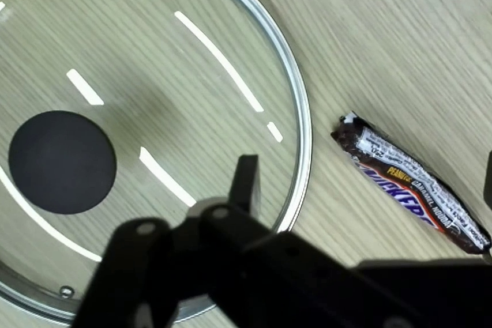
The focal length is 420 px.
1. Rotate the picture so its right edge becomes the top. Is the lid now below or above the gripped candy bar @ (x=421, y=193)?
below
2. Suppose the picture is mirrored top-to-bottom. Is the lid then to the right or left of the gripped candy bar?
left
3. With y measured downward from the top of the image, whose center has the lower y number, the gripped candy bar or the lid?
the lid
